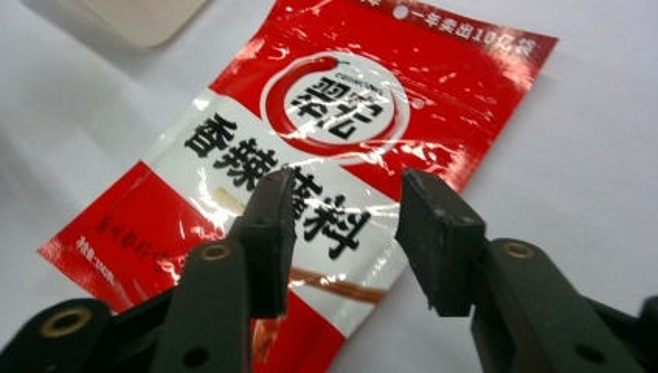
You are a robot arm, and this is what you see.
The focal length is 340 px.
### Need the closer of pixel [230, 213] and pixel [221, 76] to the camera.
pixel [230, 213]

### What's the range from the camera to pixel [194, 195]? Measure in cm.
17.8

### Compute the norm of the vector from pixel [221, 76] to pixel [323, 199]. Measure in cm.
11.2

